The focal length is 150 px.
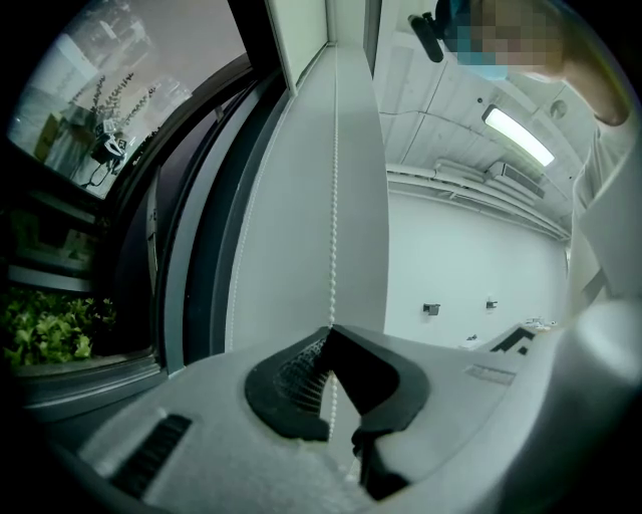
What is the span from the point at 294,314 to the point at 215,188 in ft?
0.742

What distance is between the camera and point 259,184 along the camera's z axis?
234mm

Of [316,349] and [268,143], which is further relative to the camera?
[268,143]

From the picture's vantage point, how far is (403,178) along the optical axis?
4.917 ft

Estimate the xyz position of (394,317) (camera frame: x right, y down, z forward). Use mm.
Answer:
(822, 716, 1571)

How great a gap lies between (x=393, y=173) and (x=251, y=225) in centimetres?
177.7

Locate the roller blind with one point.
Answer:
(308, 38)

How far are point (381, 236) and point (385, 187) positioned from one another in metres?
0.084

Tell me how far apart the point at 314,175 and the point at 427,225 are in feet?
6.796

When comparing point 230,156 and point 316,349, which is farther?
point 230,156

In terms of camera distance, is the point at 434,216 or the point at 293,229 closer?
the point at 293,229

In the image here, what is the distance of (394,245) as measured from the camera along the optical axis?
1729mm

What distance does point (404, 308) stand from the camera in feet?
5.188

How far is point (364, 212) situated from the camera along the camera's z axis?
8.26 inches

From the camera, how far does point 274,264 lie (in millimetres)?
209

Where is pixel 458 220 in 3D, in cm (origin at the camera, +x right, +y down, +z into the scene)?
(195.0, -50.6, 171.3)

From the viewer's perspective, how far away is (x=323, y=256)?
20.4cm

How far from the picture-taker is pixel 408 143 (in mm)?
1343
